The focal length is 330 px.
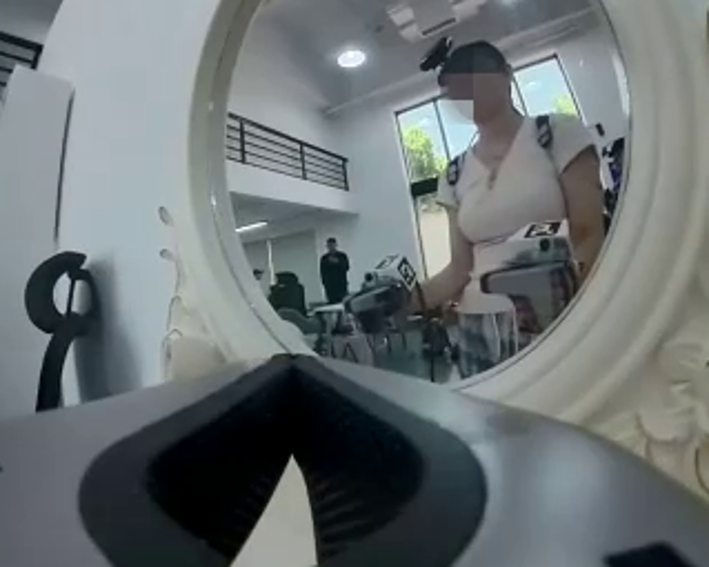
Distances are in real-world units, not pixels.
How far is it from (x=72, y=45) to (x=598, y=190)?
2.138 m

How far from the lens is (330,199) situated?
12.77 inches

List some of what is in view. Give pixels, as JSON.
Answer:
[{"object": "mirror", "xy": [421, 154]}]

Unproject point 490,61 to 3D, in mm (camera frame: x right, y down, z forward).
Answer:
(120, -174, 234)

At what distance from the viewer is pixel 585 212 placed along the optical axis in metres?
0.206

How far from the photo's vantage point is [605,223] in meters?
0.198

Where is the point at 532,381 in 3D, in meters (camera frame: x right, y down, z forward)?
(0.116, 0.067, 0.219)

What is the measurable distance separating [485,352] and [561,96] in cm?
19.2

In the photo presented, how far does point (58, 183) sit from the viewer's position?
90.8 cm

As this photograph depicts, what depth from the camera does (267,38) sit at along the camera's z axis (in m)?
0.350

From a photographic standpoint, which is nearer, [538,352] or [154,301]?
[538,352]

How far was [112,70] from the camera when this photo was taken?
665 millimetres

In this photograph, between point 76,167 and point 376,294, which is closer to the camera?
point 376,294

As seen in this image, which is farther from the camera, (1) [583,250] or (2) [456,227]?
(2) [456,227]

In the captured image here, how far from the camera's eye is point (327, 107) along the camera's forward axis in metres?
0.319

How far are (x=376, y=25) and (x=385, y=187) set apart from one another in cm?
17.5

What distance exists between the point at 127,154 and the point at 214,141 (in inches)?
14.42

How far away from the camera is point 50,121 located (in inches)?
33.23
